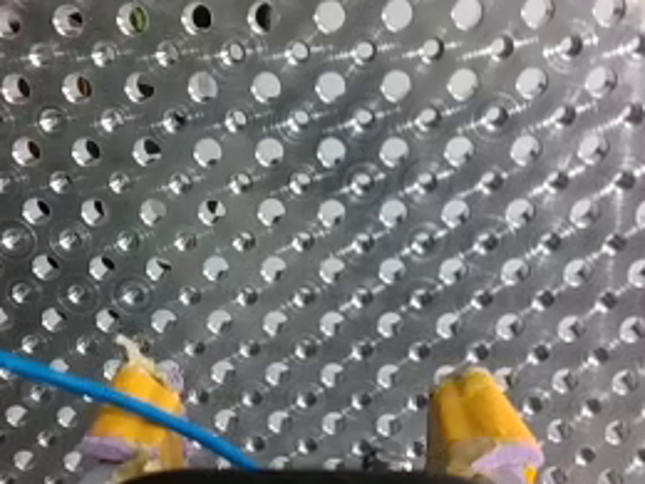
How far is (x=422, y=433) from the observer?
0.271 metres

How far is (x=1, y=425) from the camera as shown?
0.280m

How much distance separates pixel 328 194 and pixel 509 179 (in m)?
0.058

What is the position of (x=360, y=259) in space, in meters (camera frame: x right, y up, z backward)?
(0.013, -0.006, -0.251)

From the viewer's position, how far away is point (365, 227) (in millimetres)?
248

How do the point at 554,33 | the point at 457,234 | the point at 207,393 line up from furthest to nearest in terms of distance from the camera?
the point at 207,393, the point at 457,234, the point at 554,33

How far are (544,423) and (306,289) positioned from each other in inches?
3.85

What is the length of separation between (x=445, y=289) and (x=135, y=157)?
0.112 m

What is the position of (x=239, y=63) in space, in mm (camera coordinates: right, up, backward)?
(-26, 55, -233)

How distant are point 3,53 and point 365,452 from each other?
185mm

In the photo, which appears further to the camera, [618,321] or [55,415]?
[55,415]

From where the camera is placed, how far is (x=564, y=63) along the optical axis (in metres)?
0.228

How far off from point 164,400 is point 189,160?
0.434 feet

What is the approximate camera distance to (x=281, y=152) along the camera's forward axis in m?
0.242

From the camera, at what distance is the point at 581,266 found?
251 mm

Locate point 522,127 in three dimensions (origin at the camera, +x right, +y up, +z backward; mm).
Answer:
(61, 35, -235)

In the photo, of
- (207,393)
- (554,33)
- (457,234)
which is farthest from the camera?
(207,393)

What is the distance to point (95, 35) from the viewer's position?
0.233 m

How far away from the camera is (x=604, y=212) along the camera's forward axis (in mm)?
242

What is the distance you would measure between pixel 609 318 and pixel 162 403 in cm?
18.0

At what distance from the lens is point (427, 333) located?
25.9 centimetres

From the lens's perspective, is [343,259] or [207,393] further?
[207,393]
